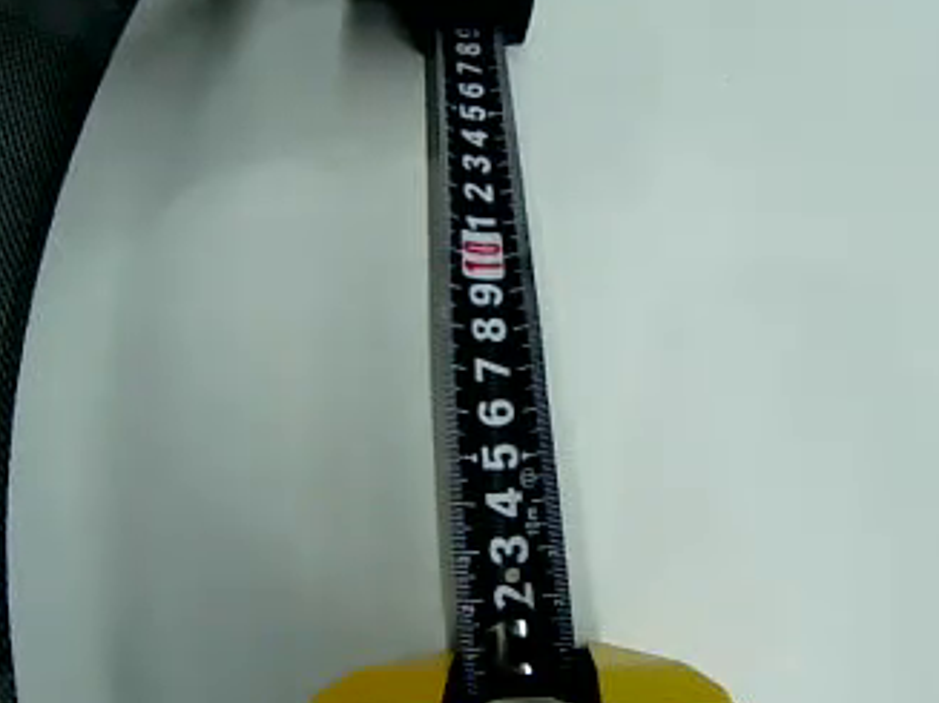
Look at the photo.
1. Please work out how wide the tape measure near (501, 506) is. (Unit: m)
0.023 m
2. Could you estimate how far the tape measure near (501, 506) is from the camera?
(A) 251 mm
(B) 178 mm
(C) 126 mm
C
